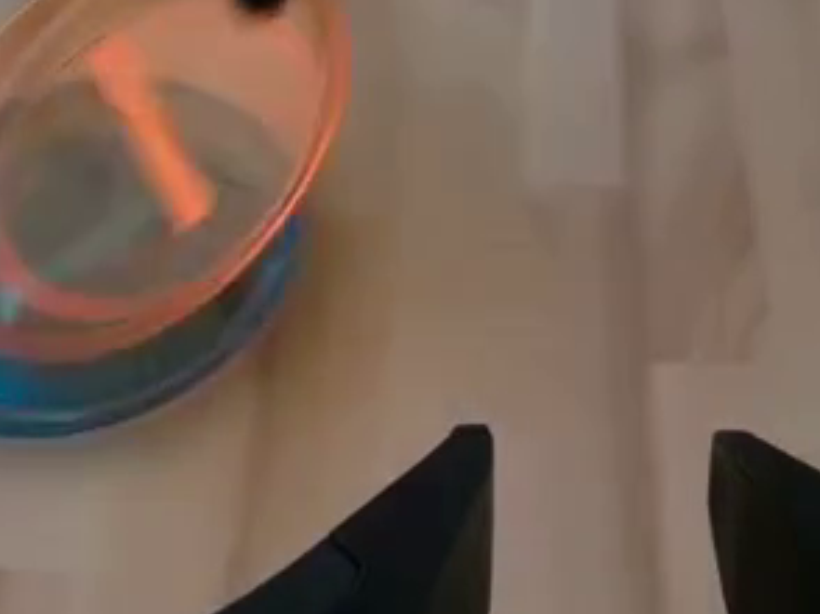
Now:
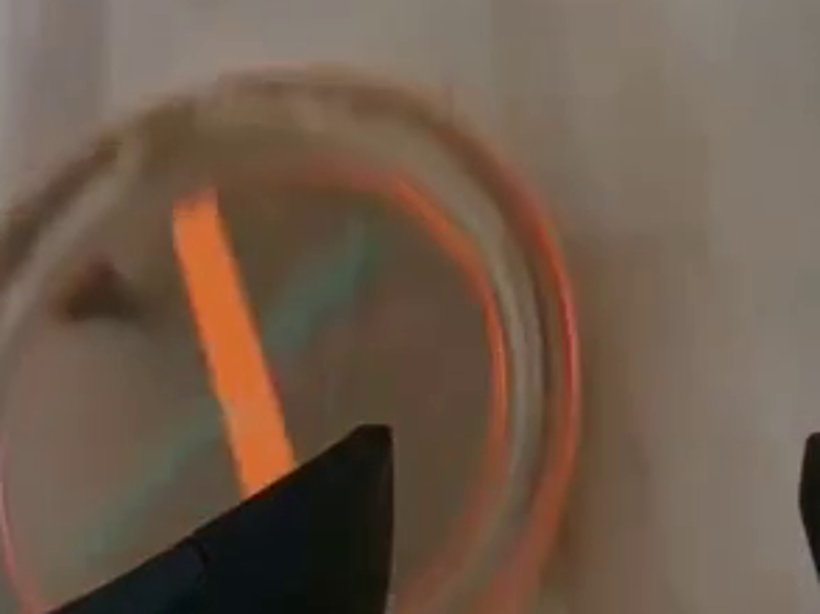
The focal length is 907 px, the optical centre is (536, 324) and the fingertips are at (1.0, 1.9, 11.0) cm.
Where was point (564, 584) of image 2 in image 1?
[259, 382]
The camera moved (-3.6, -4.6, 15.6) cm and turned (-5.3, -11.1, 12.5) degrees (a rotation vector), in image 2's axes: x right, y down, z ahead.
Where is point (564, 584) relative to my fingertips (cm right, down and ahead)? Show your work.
Same point in image 1: (259, 382)
Lens distortion: small
With the camera's turn undone = (259, 382) rotated by (5.3, 11.1, -12.5) degrees = (451, 335)
Disparity in y = 335 - 584 = -249 px
Pixels from centre = 335 - 324 = 11 px
Depth = (focal length * move down - pixels from centre * move ahead) / disparity = (907 * (-4.6) - 11 * 15.6) / (-249) = (-4172.2 - 171.6) / (-249) = -4343.8 / (-249) = 17.4 cm
Right of the camera = (x - centre x) * depth / focal length = (564 - 536) * 17.4 / 907 = 0.5 cm
Down from the camera = (y - centre y) * depth / focal length = (584 - 324) * 17.4 / 907 = 5.0 cm
Offset = (right, down, depth) - fingertips = (0.5, 5.0, 17.4) - (1.0, 1.9, 11.0) = (-0.5, 3.1, 6.4) cm
Between the fingers? no
